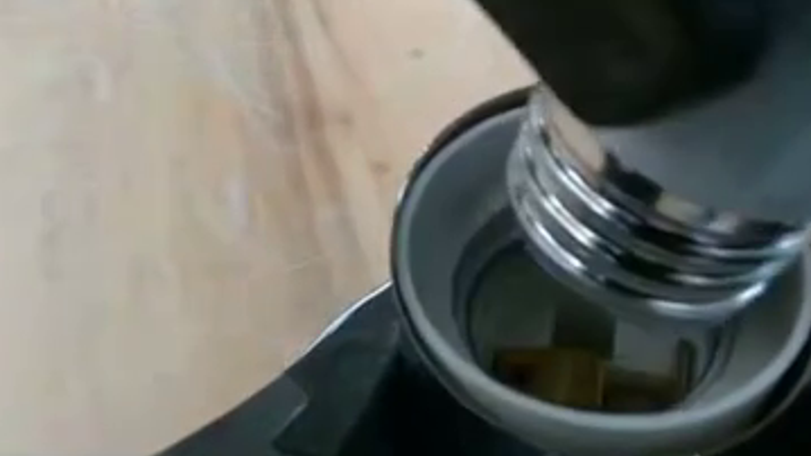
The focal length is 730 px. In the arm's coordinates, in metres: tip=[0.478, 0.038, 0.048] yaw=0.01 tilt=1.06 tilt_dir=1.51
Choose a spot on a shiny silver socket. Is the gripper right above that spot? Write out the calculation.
Shiny silver socket: at (678, 258)
Where the gripper would land: (524, 450)
Gap right in the image ≈ 0.000 m
Gap up in the image ≈ -0.018 m (measured parallel to the ground, though from here the point appears above the landing spot)
Image right, in the arm's axes = (cos(yaw), sin(yaw)) = (cos(0.01), sin(0.01)) = (1.000, 0.010)
Image up, in the arm's axes = (-sin(yaw), cos(yaw)) = (-0.010, 1.000)
Move = gap right · image right + gap up · image up = 0.000 · (1.000, 0.010) + (-0.018) · (-0.010, 1.000) = (0.000, -0.018) m
New position = tip + move = (0.478, 0.038) + (0.000, -0.018) = (0.478, 0.020) m
Length of the move = √(0.000² + (-0.018)²) = 0.018 m
Lined up (within 0.02 m)? 0.018 < 0.02, so yes
